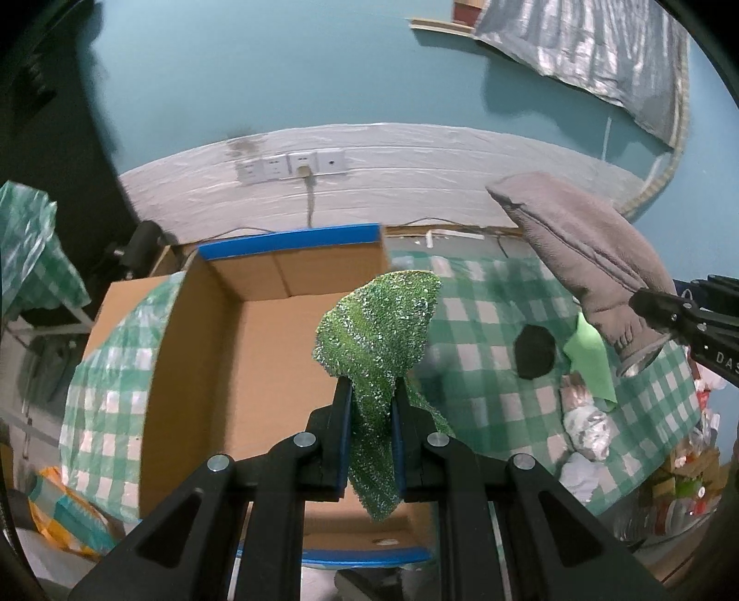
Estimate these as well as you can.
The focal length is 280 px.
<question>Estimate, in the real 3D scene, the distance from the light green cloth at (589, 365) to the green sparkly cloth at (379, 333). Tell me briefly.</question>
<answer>Around 0.41 metres.</answer>
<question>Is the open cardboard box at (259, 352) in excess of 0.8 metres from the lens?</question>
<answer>no</answer>
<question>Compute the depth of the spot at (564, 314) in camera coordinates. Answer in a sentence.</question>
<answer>That's 0.38 metres.</answer>
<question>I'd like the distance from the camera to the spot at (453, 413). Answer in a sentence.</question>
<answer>It's about 0.28 metres away.</answer>
